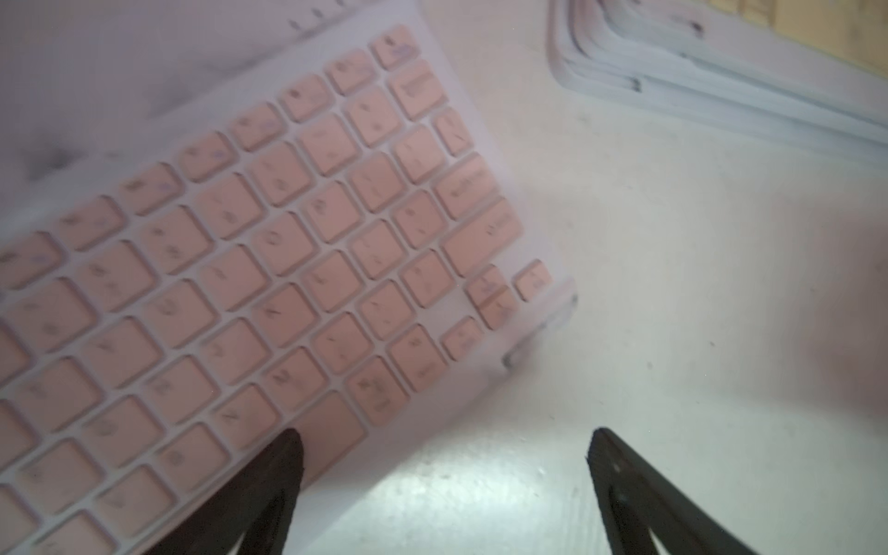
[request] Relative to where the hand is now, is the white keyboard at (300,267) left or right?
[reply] I'm going with left.
